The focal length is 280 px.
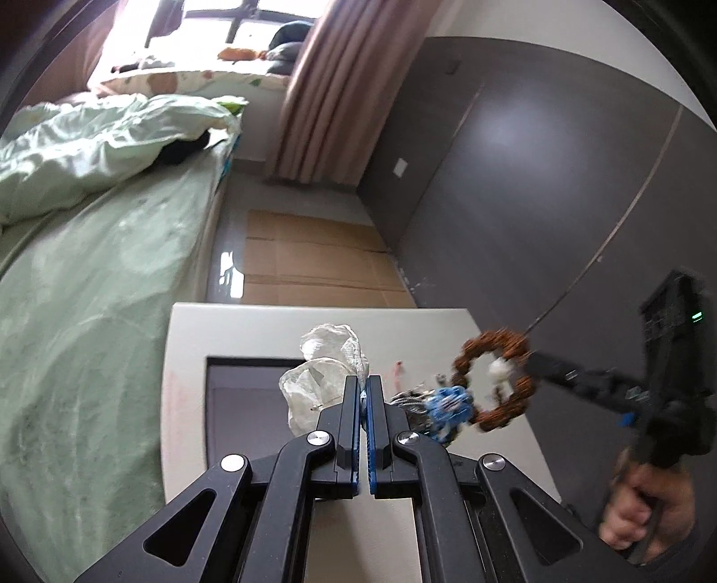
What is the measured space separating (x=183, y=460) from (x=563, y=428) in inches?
30.86

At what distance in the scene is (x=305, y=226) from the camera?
126.8cm

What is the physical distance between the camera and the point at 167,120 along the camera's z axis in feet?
1.346

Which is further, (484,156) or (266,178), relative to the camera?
(266,178)

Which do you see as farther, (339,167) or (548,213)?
(339,167)

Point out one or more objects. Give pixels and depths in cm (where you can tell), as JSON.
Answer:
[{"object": "white table", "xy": [188, 404], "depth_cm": 20.5}, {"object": "clear plastic pouch", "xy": [325, 377]}, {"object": "green duvet", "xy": [90, 251]}, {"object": "open dark box", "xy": [244, 399], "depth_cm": 22.7}, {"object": "bracelet", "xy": [493, 381]}, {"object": "dark grey wall", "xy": [538, 189], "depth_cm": 61.2}]

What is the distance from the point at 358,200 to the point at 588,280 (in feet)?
4.777

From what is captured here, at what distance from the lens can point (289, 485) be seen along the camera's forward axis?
58 mm

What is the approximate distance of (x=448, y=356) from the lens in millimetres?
365

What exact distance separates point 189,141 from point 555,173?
95.7 centimetres

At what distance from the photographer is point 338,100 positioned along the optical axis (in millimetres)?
1149

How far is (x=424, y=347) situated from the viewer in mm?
362

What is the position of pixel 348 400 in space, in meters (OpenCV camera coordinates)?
(-0.005, 0.036, 0.108)

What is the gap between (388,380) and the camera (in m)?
0.308

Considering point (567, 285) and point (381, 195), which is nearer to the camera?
point (567, 285)

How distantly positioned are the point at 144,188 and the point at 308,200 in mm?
1155

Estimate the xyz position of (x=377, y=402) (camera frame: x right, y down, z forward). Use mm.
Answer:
(7, 35, 104)

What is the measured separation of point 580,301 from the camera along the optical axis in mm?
521
